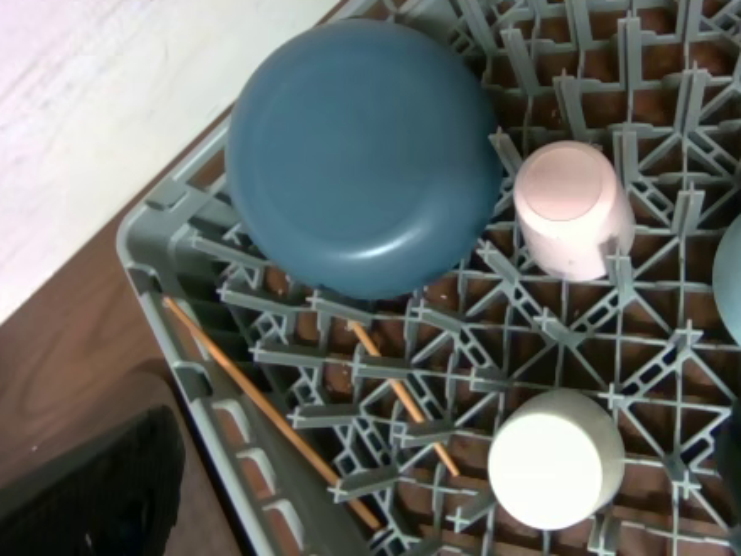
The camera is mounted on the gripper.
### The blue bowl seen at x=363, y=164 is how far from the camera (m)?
0.351 metres

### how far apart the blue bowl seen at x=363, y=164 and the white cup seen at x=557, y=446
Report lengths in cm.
20.3 centimetres

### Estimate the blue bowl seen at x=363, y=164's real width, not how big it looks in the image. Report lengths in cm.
18.0 centimetres

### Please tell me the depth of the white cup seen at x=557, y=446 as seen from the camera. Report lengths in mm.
273 millimetres

